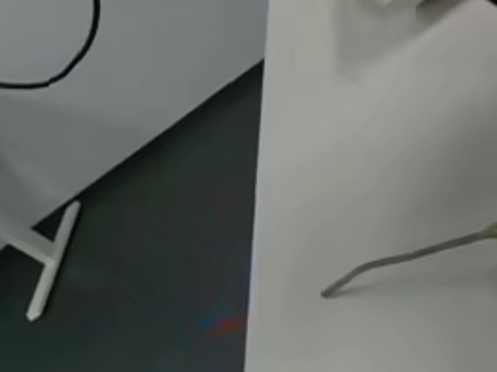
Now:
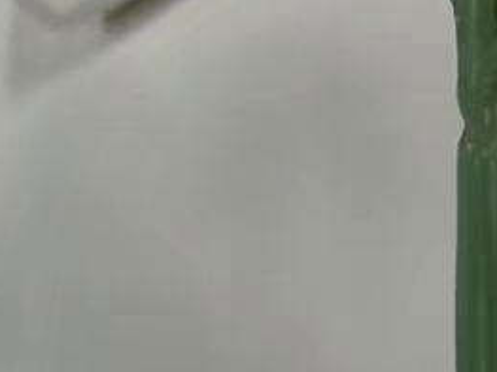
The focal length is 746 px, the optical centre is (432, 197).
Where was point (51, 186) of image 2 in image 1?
[377, 155]
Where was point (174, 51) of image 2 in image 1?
[481, 39]
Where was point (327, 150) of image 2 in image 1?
out of view
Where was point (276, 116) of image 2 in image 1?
out of view
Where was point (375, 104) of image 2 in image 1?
out of view
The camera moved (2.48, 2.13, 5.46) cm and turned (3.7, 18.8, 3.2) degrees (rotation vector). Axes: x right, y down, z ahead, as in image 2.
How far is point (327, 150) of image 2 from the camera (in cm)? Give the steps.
Match in image 1: out of view, so can't triangulate
Depth ≈ 42.9 cm
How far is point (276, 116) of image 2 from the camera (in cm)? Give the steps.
Match in image 1: out of view, so can't triangulate
Depth ≈ 46.8 cm
